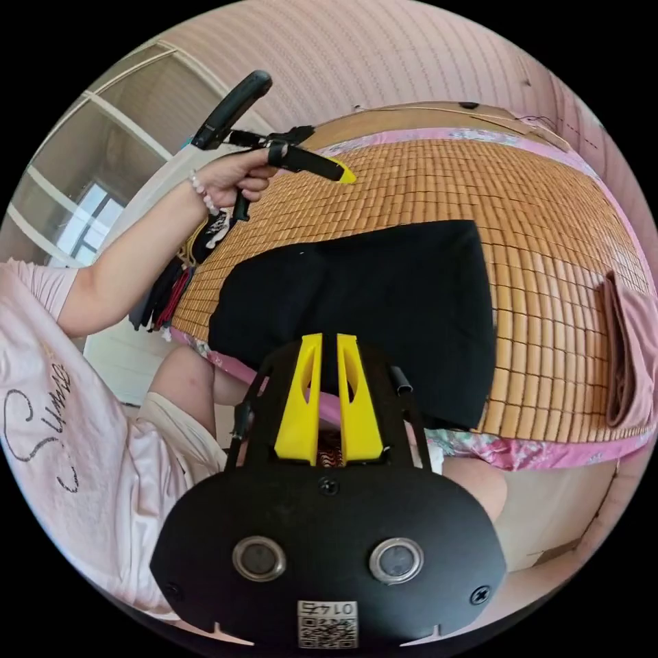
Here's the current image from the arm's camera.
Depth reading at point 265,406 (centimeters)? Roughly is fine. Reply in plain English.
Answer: It's 7 cm away.
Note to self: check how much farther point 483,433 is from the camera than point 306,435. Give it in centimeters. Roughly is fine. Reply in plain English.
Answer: Just about 9 cm.
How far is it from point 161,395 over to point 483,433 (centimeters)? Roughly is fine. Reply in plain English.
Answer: Around 56 cm, point to point.
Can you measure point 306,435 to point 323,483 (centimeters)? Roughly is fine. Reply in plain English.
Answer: The distance is about 2 cm.
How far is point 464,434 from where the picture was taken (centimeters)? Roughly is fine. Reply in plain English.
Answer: The camera is 16 cm from point 464,434.
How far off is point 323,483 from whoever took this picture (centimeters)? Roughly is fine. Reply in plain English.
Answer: 5 cm from the camera.
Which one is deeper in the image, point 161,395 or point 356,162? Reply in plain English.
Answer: Point 356,162 sits farther back.
